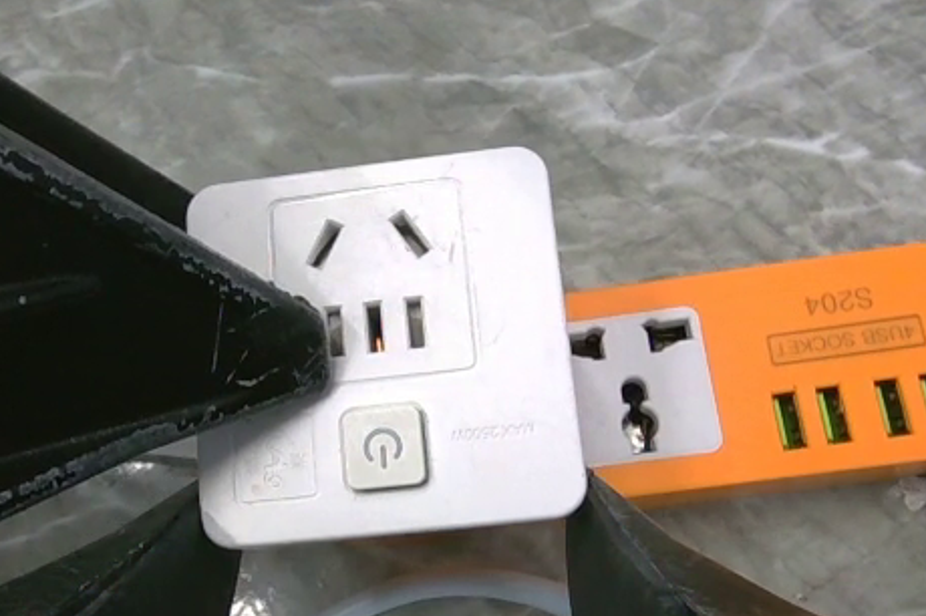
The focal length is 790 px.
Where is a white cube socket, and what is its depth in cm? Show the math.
Pixel: (441, 427)
Edges: (352, 167), (398, 532)
Size in pixels = sqrt((398 - 352)^2 + (532 - 167)^2) = 368 px
Real size: about 5.9 cm
Distance = focal length * real size / size in pixels = 790 * 5.9 / 368 = 12.7 cm
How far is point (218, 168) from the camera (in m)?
0.24
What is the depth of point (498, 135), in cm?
22.9
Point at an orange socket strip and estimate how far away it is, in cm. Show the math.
Pixel: (836, 367)
Edges: (775, 263), (807, 485)
Size in pixels = sqrt((807 - 775)^2 + (485 - 263)^2) = 224 px
Real size: about 5.0 cm
Distance = focal length * real size / size in pixels = 790 * 5.0 / 224 = 17.6 cm
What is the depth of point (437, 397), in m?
0.12
